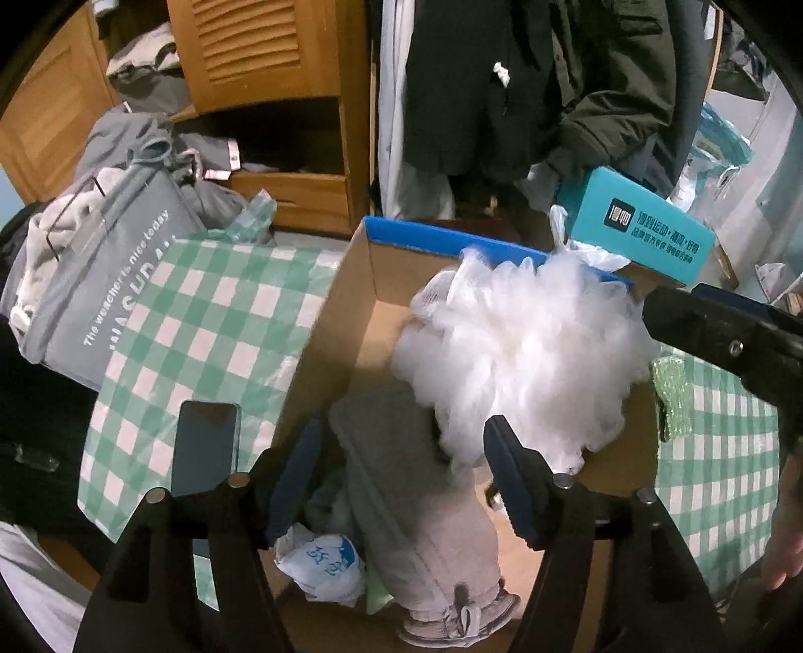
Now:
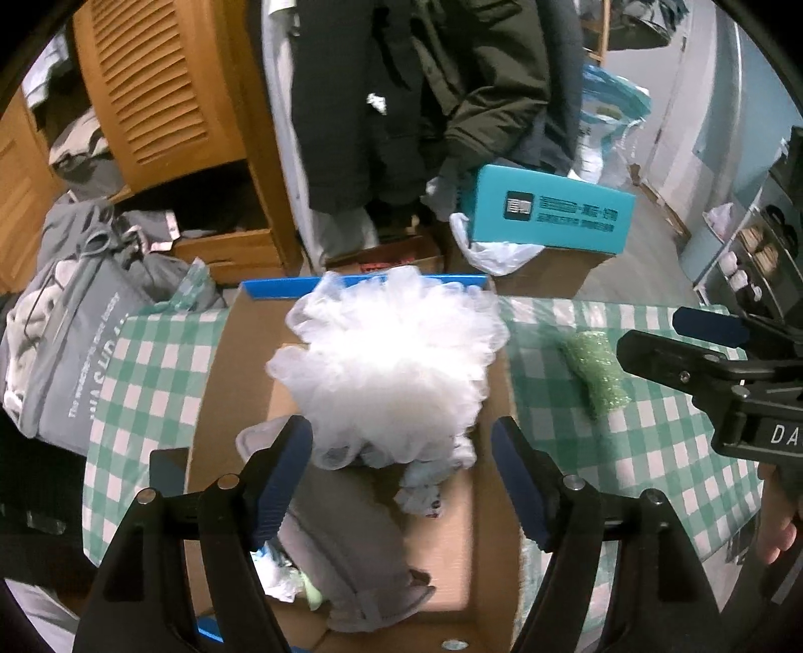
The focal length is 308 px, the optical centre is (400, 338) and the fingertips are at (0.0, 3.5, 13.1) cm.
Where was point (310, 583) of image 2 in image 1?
[381, 585]
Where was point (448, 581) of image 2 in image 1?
[519, 588]
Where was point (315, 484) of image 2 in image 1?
[415, 472]
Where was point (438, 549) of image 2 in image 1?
[517, 554]
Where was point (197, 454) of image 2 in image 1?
[285, 414]
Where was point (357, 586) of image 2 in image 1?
[449, 592]
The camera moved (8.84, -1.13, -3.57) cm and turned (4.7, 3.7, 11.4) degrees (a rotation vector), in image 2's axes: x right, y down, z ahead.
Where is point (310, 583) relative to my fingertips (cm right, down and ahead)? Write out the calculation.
In image 1: (381, 585)
Lens distortion: too large to triangulate
Depth by eye ≈ 18.6 cm
Right of the camera ≈ -7.3 cm
Down from the camera ≈ 20.1 cm
From the fingertips = (right, down, depth) − fingertips = (-7.3, 20.1, 18.6) − (0.0, 3.5, 13.1) = (-7.3, 16.6, 5.5) cm
Is that point where the fingertips would close? no
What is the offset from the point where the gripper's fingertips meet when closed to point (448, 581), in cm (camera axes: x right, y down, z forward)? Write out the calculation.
In image 1: (519, 588)
Lens distortion: too large to triangulate
Depth by eye ≈ 21.1 cm
Right of the camera ≈ 4.4 cm
Down from the camera ≈ 21.9 cm
From the fingertips = (right, down, depth) − fingertips = (4.4, 21.9, 21.1) − (0.0, 3.5, 13.1) = (4.4, 18.4, 8.0) cm
Is that point where the fingertips would close? no
